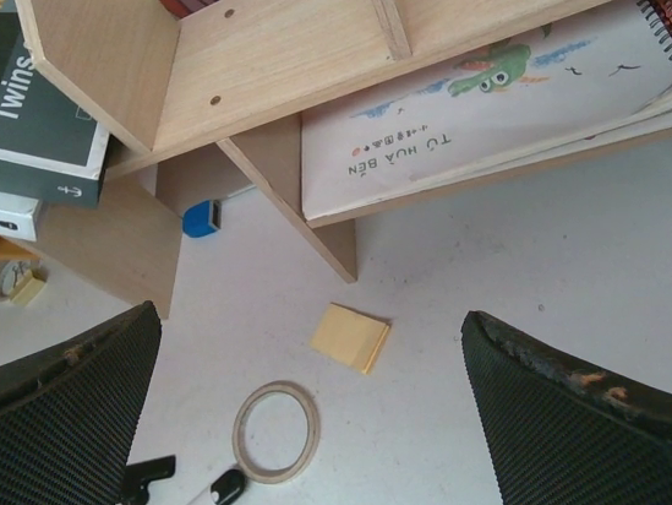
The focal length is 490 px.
Q: Give the lateral move that would center the gripper on the spiral notebook @ (533, 97). [meters] Tell me briefly.
A: For the spiral notebook @ (533, 97): 0.158 meters right.
Q: What advance is still needed to bring the fingertips level with the bookshelf @ (225, 76), in meters? Tell me briefly.
A: 0.234 meters along the approach axis.
Q: What is the projected distance from the fingertips to the spiral notebook @ (533, 97) along the approach direction, in meters? Tell me briefly.
A: Roughly 0.237 meters ahead of the tips.
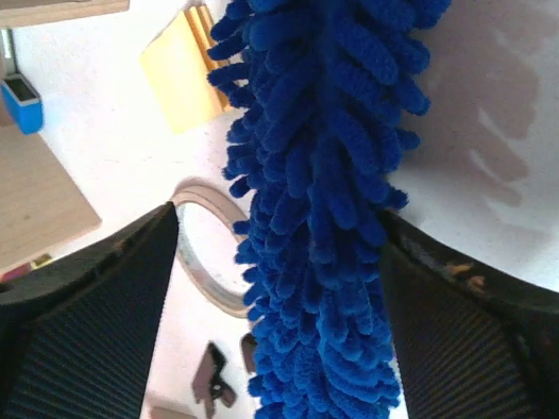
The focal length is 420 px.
Q: Give the lateral move that would center the gripper on the pale plywood bookshelf @ (13, 205). [meters] Tell me briefly.
A: For the pale plywood bookshelf @ (13, 205): 0.252 meters left.
Q: What advance is still needed to bring the fingertips level with the pale plywood bookshelf @ (13, 205), in meters? Tell me briefly.
A: 0.140 meters along the approach axis.
